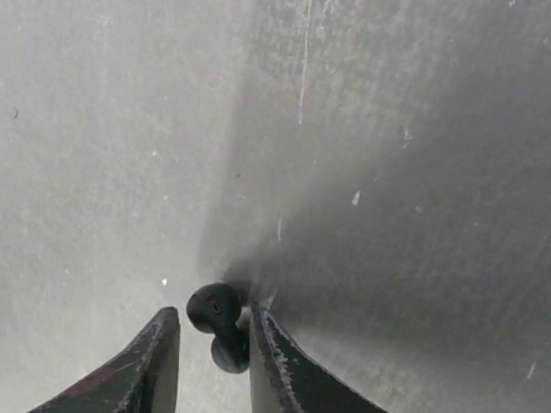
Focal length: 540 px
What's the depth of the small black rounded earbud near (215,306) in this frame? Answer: 5.8 inches.
